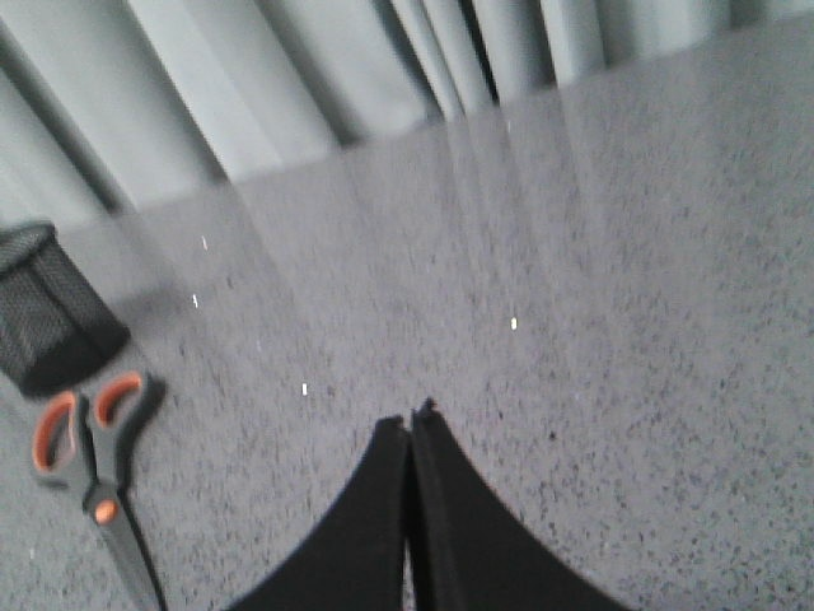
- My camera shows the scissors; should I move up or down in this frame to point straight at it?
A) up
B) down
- B
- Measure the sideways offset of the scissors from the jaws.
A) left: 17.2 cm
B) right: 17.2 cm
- A
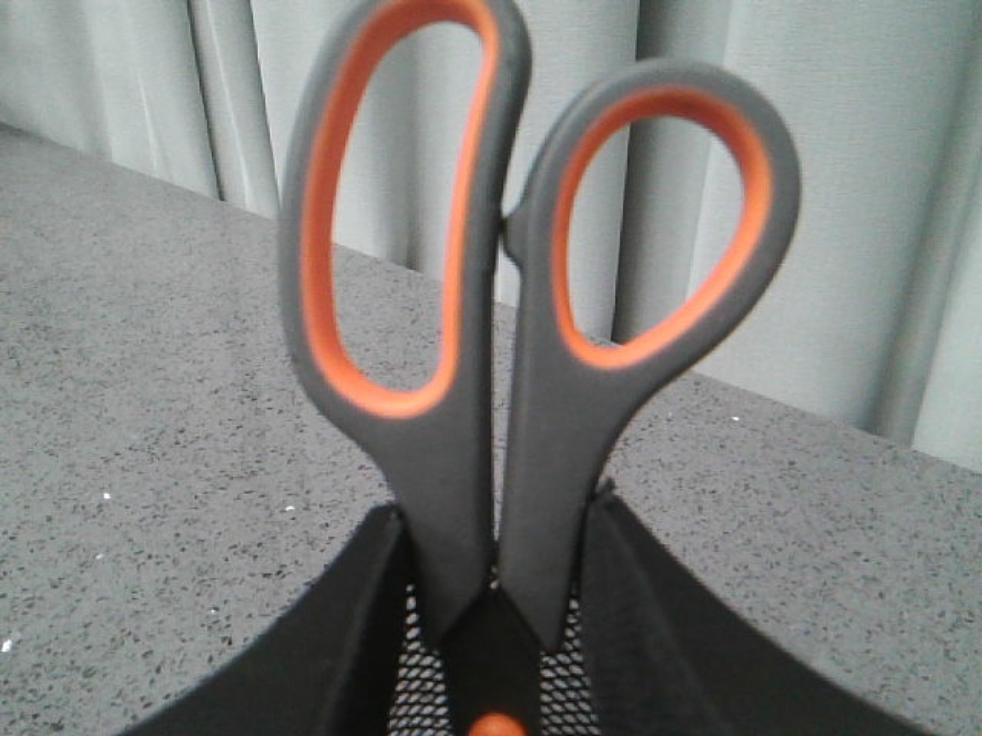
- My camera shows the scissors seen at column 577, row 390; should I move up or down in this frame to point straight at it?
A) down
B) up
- B
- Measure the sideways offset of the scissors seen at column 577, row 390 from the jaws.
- Right: 1.0 cm.
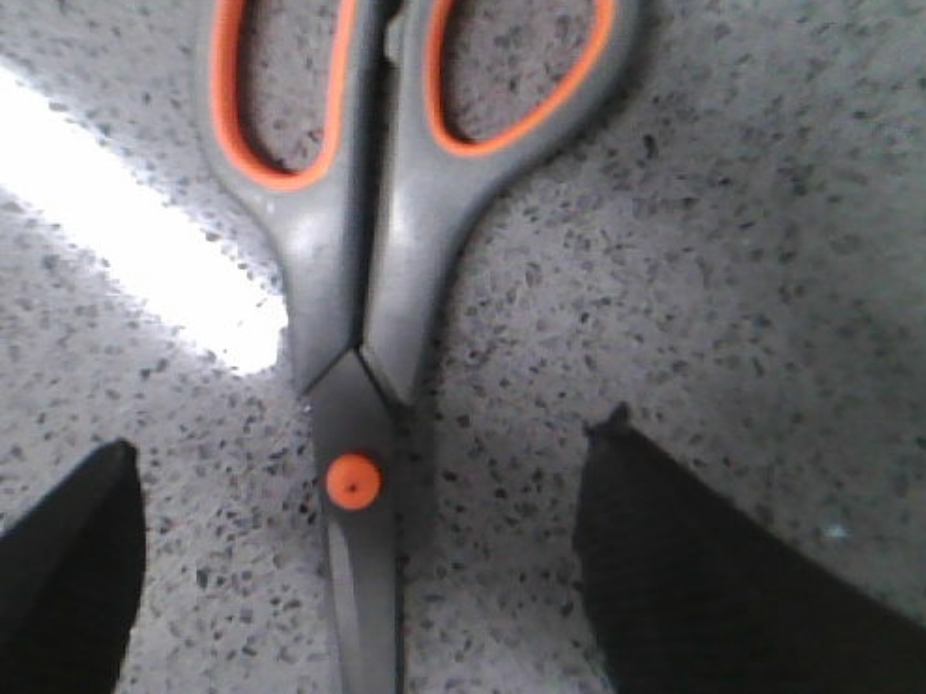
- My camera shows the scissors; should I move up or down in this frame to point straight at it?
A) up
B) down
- A
